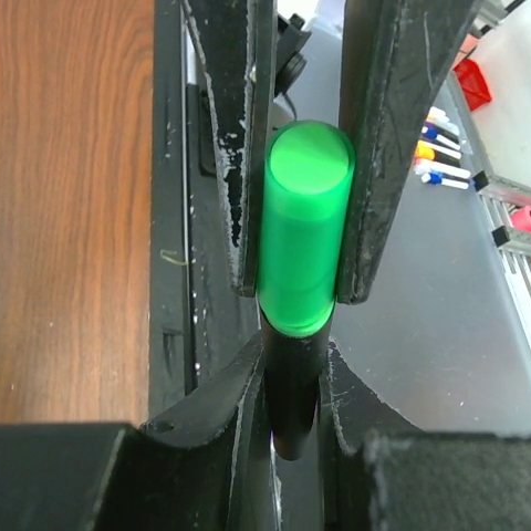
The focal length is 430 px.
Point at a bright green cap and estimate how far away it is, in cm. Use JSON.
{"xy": [311, 157], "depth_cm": 6.8}
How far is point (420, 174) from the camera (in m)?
0.68
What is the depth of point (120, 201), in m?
0.39
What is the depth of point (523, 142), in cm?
242.7
